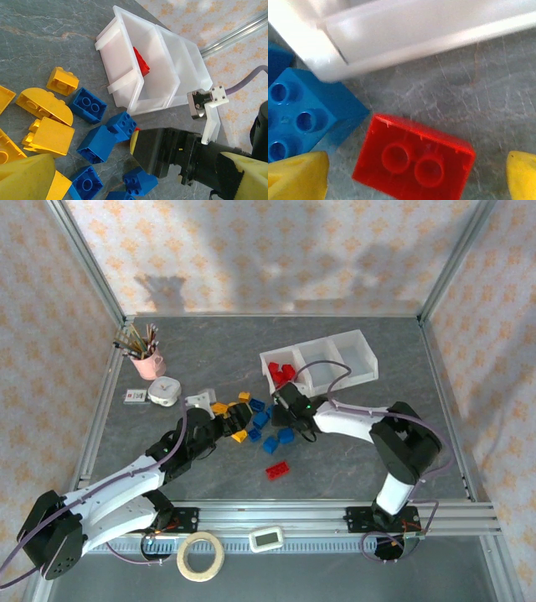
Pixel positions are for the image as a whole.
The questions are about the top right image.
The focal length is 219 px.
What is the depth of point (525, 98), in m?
0.112
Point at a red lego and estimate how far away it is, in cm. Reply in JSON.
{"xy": [412, 165], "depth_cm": 9.9}
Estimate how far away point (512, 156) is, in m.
0.089
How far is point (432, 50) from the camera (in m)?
0.089
